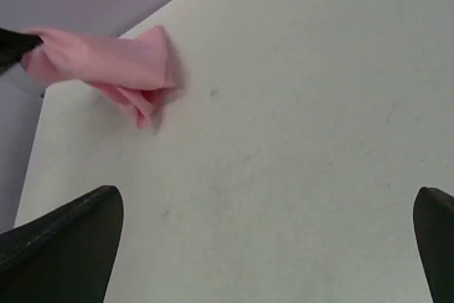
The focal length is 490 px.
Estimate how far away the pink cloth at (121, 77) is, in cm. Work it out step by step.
Physical size ≈ 20.2 cm
Edge pixels: (34, 79), (177, 76)
Apparent size = √((177 − 34)² + (79 − 76)²) = 143 px
Distance from the camera = focal length × physical size ÷ apparent size = 490 × 20.2 ÷ 143 = 69.2 cm
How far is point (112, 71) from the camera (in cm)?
67.8
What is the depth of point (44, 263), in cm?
10.0
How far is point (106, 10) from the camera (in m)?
0.885
